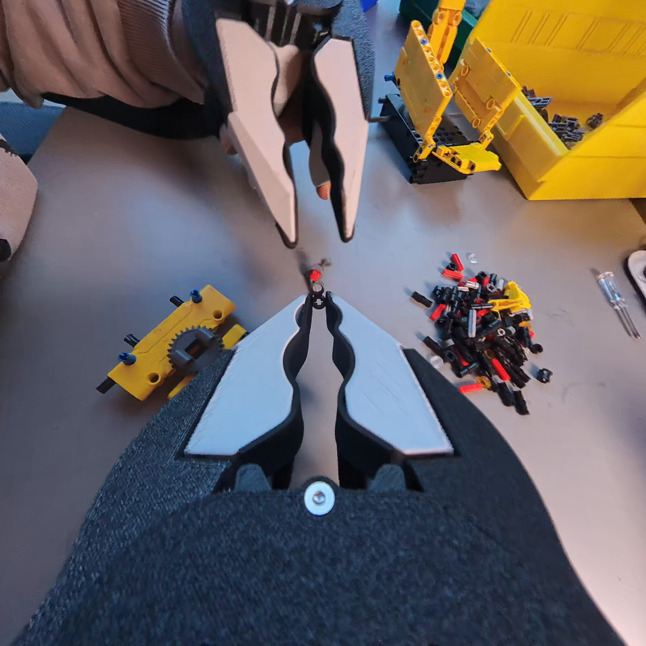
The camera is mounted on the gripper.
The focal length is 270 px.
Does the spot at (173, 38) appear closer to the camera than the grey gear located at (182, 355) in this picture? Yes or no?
No
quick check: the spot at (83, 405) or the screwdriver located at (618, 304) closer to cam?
Pretty sure it's the spot at (83, 405).
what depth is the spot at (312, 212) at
About 23.1 cm.
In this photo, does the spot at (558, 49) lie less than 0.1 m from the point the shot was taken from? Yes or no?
No
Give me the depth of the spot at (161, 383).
15.0 cm from the camera.
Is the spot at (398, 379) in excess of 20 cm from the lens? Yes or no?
No
